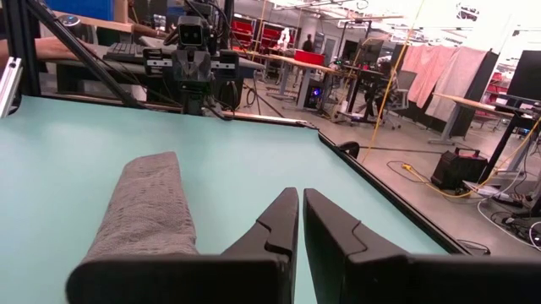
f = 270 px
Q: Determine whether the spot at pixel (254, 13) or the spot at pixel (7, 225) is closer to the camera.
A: the spot at pixel (7, 225)
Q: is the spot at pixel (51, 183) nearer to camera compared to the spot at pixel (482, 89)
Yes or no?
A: yes
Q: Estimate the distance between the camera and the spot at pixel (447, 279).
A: 34 mm
